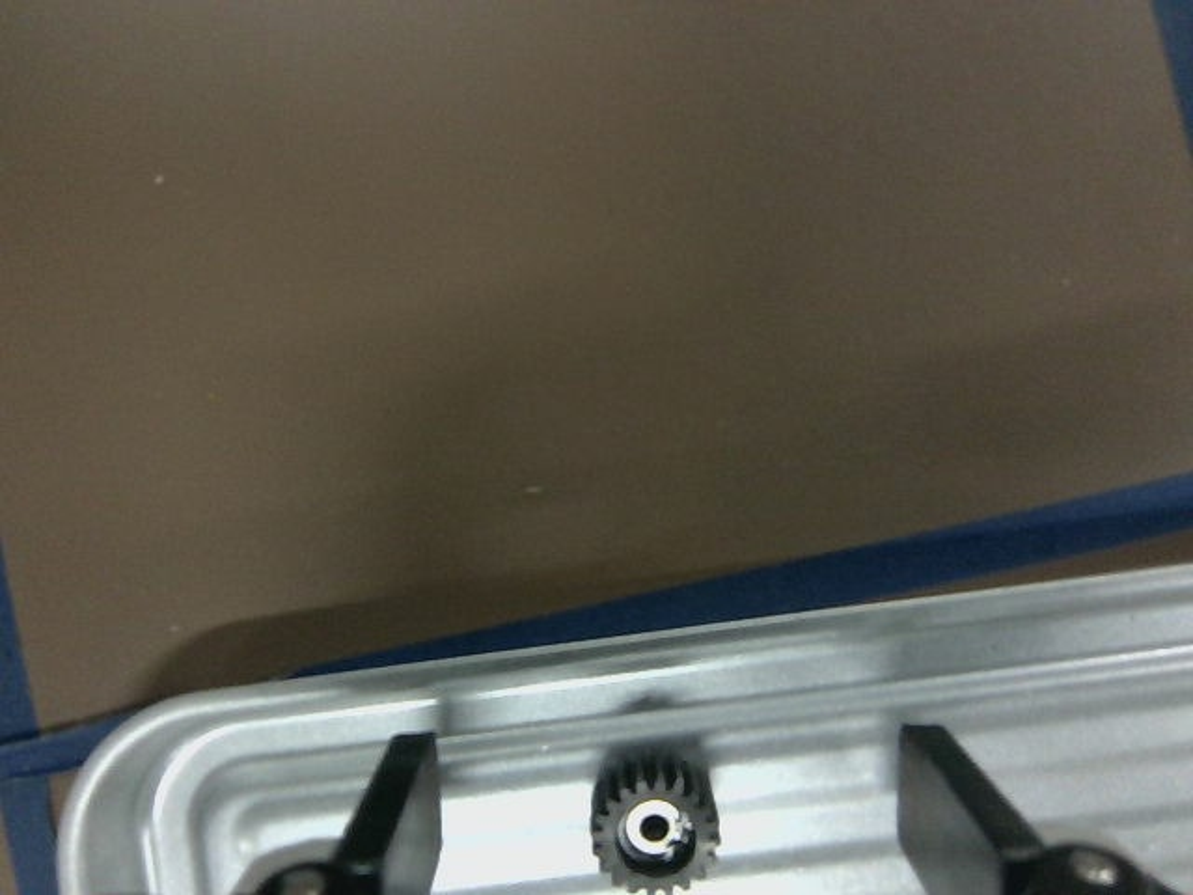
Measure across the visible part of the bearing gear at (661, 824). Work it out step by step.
Actual span ≈ 2.2 cm
Endpoints: (591, 824), (718, 824)
Apparent span = 718 − 591 = 127 px
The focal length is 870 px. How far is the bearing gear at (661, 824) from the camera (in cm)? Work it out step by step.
Distance from the camera = focal length × actual span ÷ apparent span = 870 × 2.2 ÷ 127 = 15.1 cm
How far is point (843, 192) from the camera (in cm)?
16.2
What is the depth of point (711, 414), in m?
0.161
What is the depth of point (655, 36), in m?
0.165
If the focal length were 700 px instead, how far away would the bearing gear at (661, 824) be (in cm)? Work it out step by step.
Distance from the camera = focal length × actual span ÷ apparent span = 700 × 2.2 ÷ 127 = 12.1 cm
